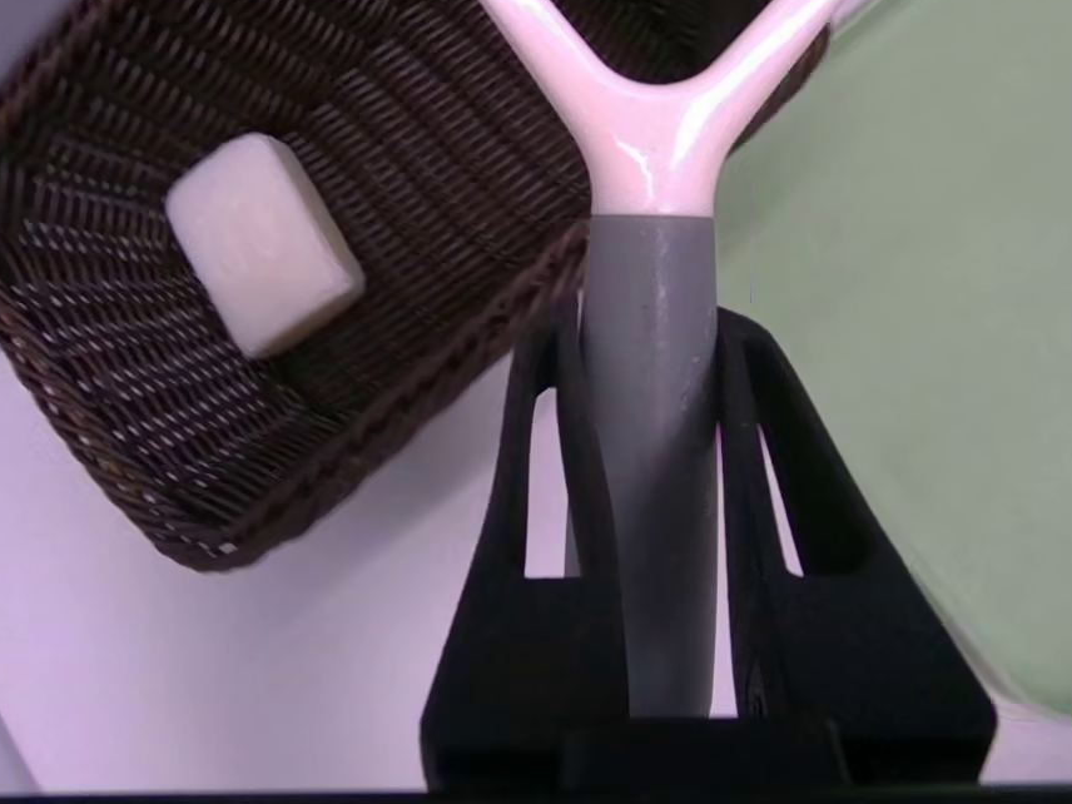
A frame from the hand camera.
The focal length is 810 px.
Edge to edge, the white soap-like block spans 6 centimeters.
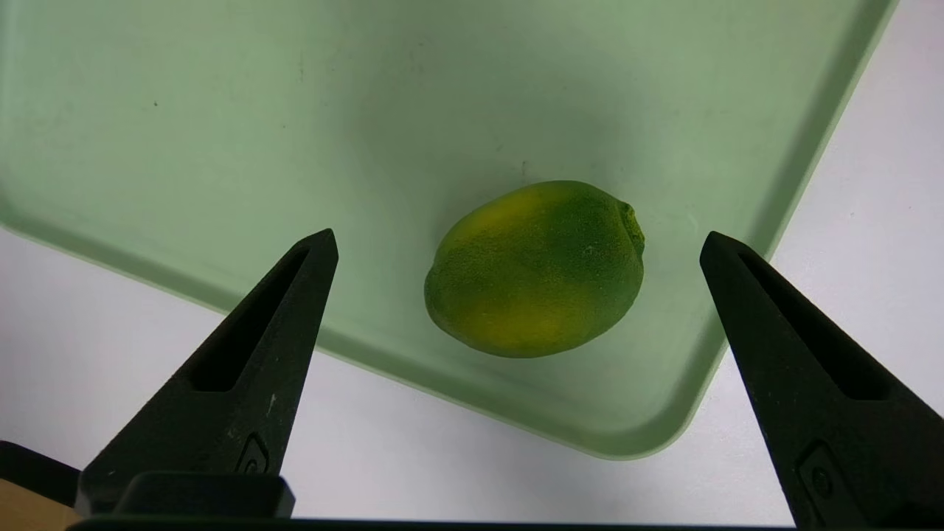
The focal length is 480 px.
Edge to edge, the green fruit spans 6 centimeters.
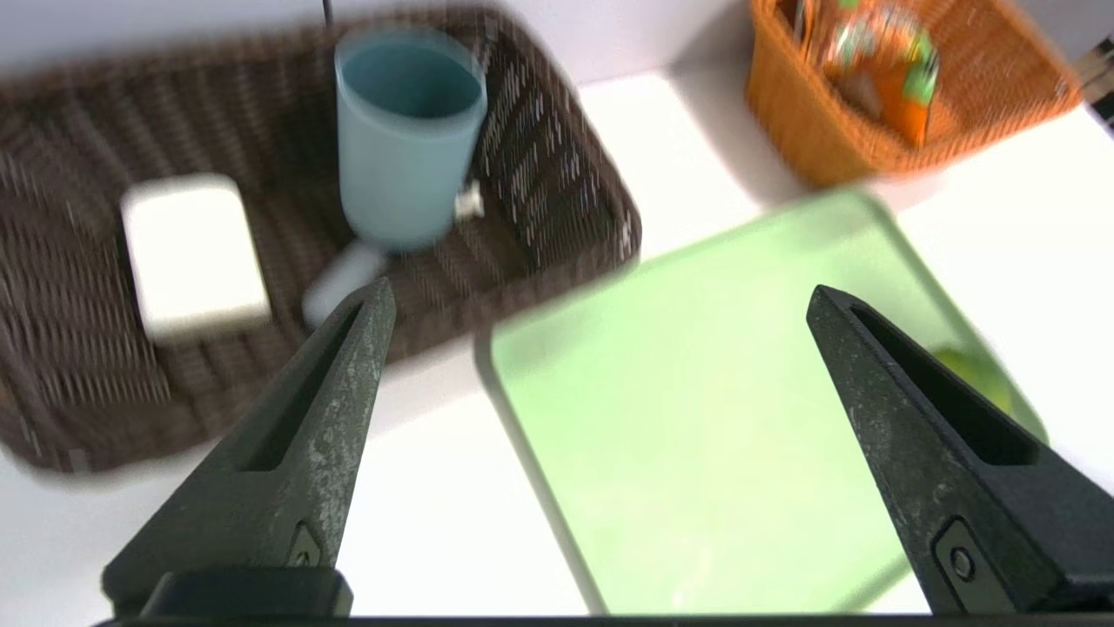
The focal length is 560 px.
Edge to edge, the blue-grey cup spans 7 centimeters.
